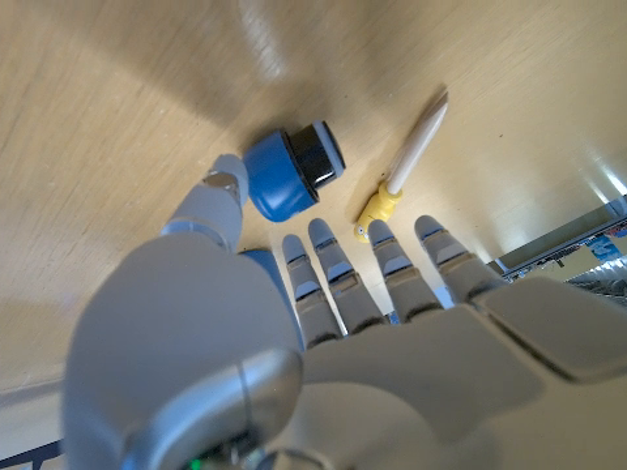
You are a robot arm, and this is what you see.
which is nearer, the blue bottle cap at (291, 171) or the spot at pixel (622, 105)
=> The nearer one is the blue bottle cap at (291, 171).
Of the spot at pixel (375, 115) and the spot at pixel (608, 56), which has the smaller depth?
=> The spot at pixel (375, 115), I think.
How much distance lies between the blue bottle cap at (291, 171) and the spot at pixel (608, 56), point to point, in cm?
=> About 29.5 cm, straight-line.
Which one is closer to the lens, the spot at pixel (312, 73) or the yellow-handled screwdriver at (410, 162), in this image?
=> The spot at pixel (312, 73) is nearer the lens.
Quick one: depth of the spot at pixel (615, 163), in cm?
=> Somewhere near 62.9 cm.
Tell me the distance from the viewpoint to the spot at pixel (558, 55). Use cm.
=> 22.7 cm or so.
How far off is the spot at pixel (277, 125) from whoever took this picture, in cm?
=> Estimated at 16.6 cm.
